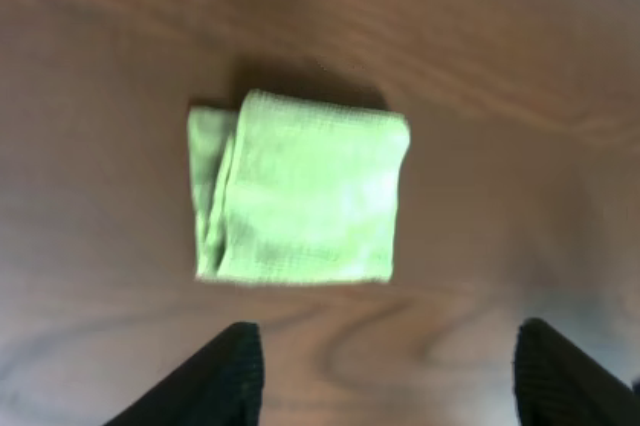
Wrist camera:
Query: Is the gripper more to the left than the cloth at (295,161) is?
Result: no
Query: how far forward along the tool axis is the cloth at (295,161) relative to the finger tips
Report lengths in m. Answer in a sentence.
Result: To be level with the cloth at (295,161), the gripper must still advance 0.216 meters.
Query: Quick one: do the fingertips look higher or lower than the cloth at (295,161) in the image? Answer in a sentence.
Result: In the image, the fingertips appear lower than the cloth at (295,161).
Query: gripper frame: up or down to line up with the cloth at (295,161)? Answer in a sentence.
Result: In the gripper's own frame, pointing straight at the cloth at (295,161) requires the gripper to move down.
